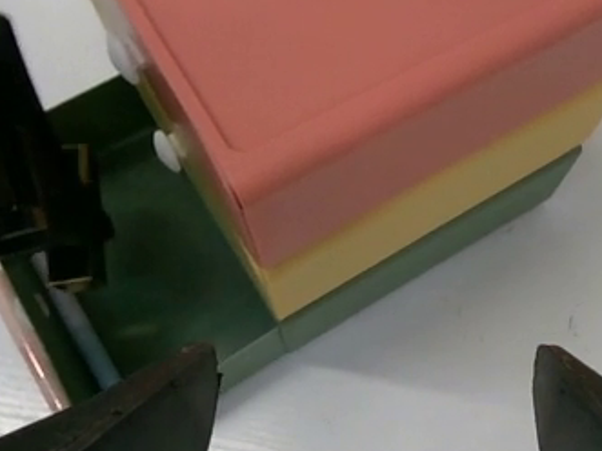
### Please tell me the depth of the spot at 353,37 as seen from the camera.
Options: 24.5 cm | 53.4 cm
24.5 cm

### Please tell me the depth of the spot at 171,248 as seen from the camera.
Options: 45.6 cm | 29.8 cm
45.6 cm

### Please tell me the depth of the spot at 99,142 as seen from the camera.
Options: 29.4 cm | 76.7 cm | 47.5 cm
47.5 cm

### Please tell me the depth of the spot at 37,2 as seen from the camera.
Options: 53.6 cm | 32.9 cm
53.6 cm

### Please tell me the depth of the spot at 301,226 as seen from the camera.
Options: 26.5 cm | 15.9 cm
26.5 cm

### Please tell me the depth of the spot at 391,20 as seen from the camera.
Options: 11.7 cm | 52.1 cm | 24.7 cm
24.7 cm

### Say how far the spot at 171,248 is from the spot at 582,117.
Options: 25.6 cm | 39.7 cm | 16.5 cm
25.6 cm

